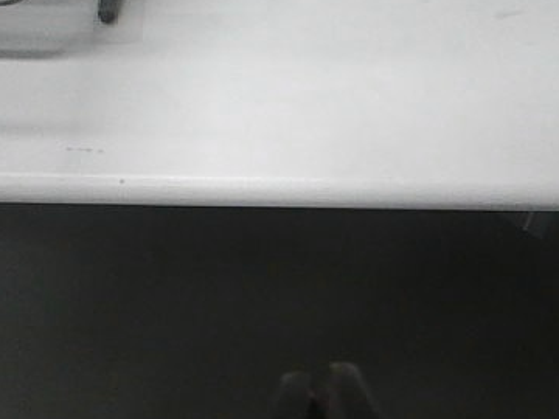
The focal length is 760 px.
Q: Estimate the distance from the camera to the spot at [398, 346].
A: 115.5cm
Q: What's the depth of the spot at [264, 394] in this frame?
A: 113.6cm
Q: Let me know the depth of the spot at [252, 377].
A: 114.8cm
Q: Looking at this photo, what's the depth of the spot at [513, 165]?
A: 42.2cm
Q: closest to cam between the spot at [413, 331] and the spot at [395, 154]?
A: the spot at [395, 154]
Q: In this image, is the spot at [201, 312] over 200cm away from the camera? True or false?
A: false
